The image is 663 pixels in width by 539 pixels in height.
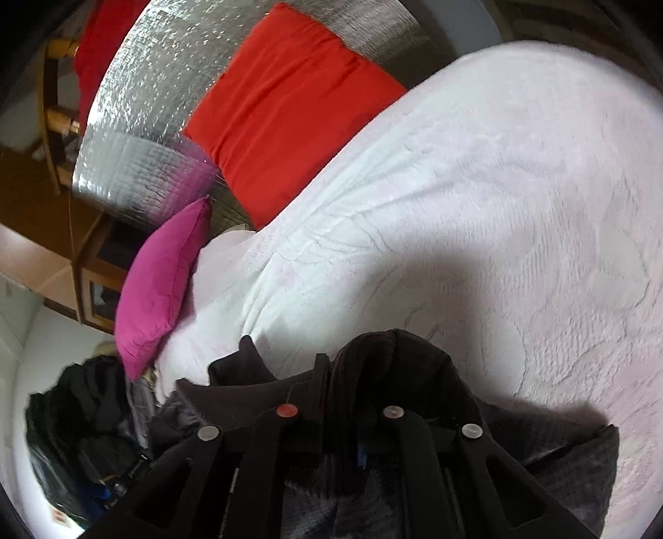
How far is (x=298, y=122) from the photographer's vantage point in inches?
14.28

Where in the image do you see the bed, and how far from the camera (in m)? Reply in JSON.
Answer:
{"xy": [520, 174], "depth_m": 0.137}

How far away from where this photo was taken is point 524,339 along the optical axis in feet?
0.339

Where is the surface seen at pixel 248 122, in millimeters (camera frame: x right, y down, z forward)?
(-152, -273, 401)

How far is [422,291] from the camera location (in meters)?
0.163

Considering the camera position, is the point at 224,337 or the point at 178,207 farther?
the point at 178,207

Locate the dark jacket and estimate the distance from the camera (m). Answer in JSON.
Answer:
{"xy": [394, 353], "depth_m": 0.112}

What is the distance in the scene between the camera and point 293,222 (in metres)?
0.343

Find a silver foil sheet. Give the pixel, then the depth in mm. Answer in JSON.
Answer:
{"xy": [143, 137], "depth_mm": 455}

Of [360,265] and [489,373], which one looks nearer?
[489,373]

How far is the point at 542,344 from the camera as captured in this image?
9.4 cm

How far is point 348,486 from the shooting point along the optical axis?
0.067 meters

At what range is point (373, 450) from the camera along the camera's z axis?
0.061 metres

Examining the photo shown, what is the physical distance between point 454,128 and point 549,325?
193mm

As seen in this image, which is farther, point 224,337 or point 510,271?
point 224,337

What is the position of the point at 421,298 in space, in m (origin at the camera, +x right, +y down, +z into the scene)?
(0.059, 0.018, 0.162)

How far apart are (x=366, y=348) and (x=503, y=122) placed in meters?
0.219

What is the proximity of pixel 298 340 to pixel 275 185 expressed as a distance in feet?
0.923

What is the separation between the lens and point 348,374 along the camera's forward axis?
0.093 meters

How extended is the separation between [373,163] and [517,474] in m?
0.287
